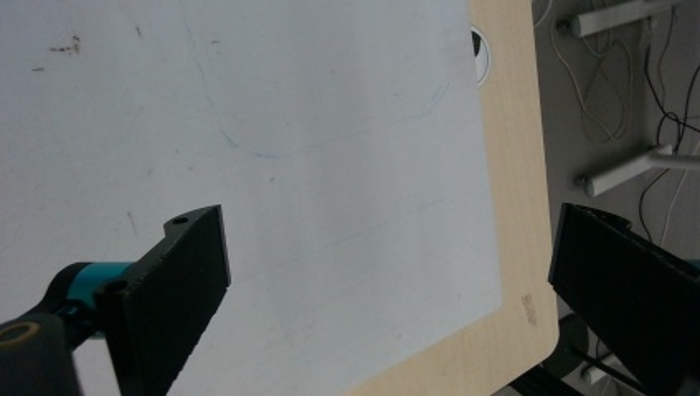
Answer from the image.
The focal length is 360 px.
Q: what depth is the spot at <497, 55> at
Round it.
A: 13 in.
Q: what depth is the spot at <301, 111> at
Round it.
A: 9 in.
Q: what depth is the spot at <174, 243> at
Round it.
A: 3 in.
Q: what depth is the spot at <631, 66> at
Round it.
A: 56 in.
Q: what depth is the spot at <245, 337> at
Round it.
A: 10 in.
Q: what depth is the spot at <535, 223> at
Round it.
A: 15 in.
